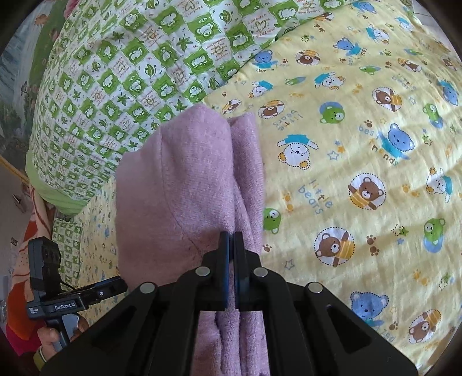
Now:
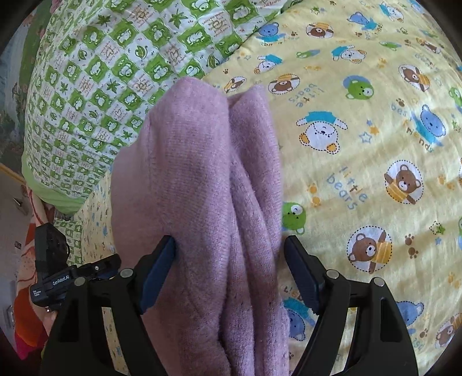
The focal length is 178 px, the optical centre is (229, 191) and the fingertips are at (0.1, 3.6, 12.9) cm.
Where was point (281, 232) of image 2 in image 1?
[262, 231]
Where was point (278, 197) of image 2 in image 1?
[260, 204]
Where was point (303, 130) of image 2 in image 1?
[282, 150]
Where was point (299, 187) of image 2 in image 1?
[276, 196]
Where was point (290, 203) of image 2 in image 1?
[269, 208]
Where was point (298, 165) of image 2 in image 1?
[276, 178]
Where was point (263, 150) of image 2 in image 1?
[250, 167]
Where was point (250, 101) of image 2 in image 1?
[242, 126]
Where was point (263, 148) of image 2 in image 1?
[250, 165]
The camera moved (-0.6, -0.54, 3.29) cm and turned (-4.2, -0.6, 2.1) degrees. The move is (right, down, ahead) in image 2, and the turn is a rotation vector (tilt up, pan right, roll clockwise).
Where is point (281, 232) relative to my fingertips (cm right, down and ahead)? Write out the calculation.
In image 1: (262, 231)
Lens distortion: too large to triangulate
Depth by eye ≈ 11.2 cm
Right of the camera ≈ 3.5 cm
Down from the camera ≈ 2.7 cm
Offset = (right, down, depth) - fingertips = (3.5, 2.7, 11.2) - (0.1, 3.6, 12.9) = (3.4, -0.9, -1.7) cm
Between the fingers? maybe
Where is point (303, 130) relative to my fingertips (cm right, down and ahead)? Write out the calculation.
In image 1: (282, 150)
Lens distortion: too large to triangulate
Depth by eye ≈ 11.5 cm
Right of the camera ≈ 5.4 cm
Down from the camera ≈ -4.3 cm
Offset = (right, down, depth) - fingertips = (5.4, -4.3, 11.5) - (0.1, 3.6, 12.9) = (5.3, -7.9, -1.4) cm
Between the fingers? no
